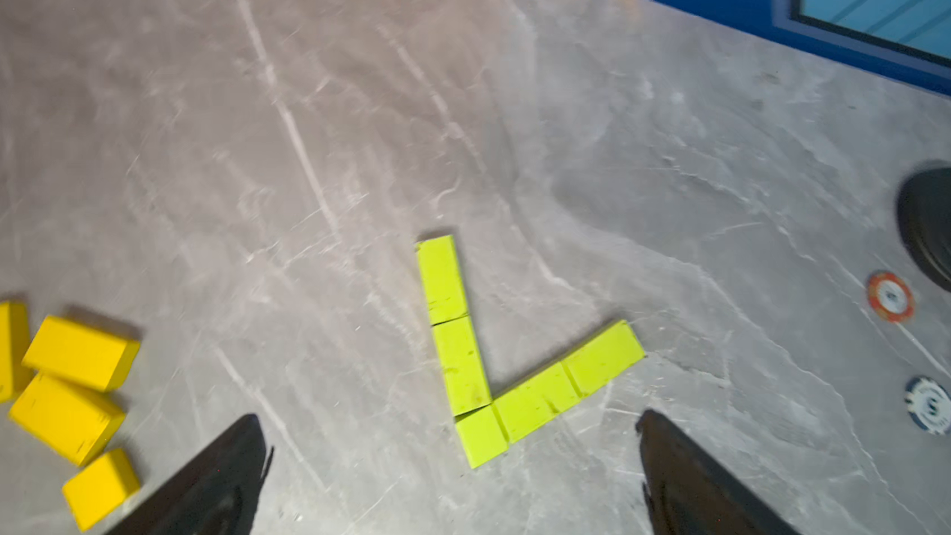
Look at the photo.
Prompt: Roughly how long would you say the lime-green block at (612, 350) is?
Response: 6.0 cm

Prompt: Give me the longest visible dimension of the yellow brick at (64, 413).
Response: 6.4 cm

